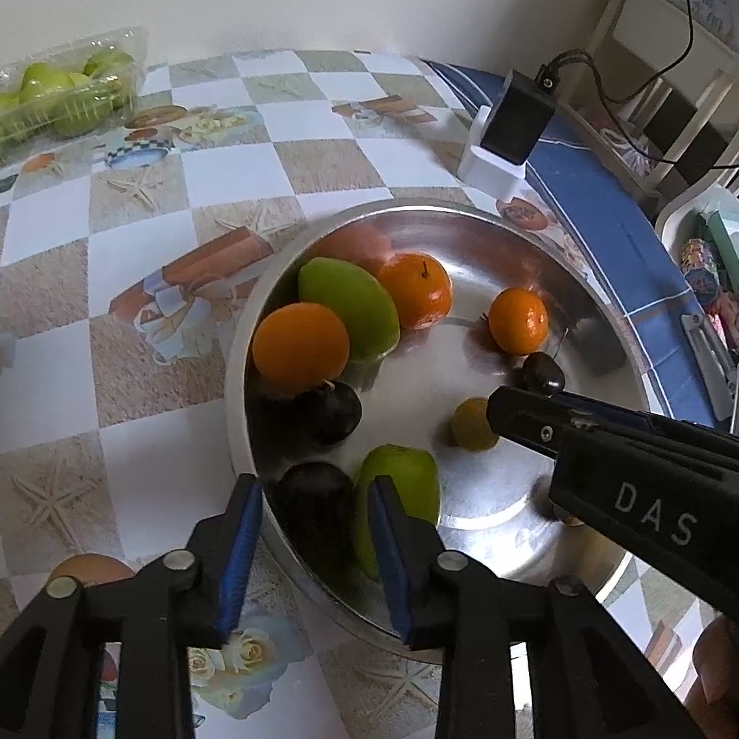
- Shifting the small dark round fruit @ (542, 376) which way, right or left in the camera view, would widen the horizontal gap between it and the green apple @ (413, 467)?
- Right
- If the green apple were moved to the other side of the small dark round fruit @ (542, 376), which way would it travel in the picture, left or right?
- Right
